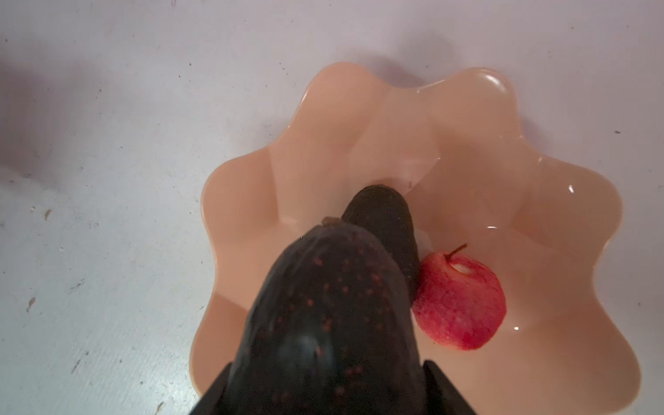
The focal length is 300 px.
Input: Estimate how far from the lens the bowl at pixel 560,202 is. In mm, please.
Output: 186 millimetres.
Input: Okay, the dark avocado at pixel 327,335 versus pixel 617,288: which one's closer to the camera?
Output: The dark avocado at pixel 327,335.
Input: Estimate the camera's range to the red apple at pixel 459,301. In mm, please.
Output: 170 millimetres.
Input: At what distance from the camera does pixel 549,212 appear? In mm, please.
Output: 191 millimetres.
Input: Find the depth of pixel 264,141. In mm, please.
Output: 237 millimetres.
Input: Taking depth into account, what's the distance between pixel 354,39 and the red apple at pixel 459,301? In mm, please.
Output: 207 millimetres.
Input: Between pixel 8,136 and the bowl at pixel 560,202, what's the distance? In mm, please.
Output: 408 millimetres.
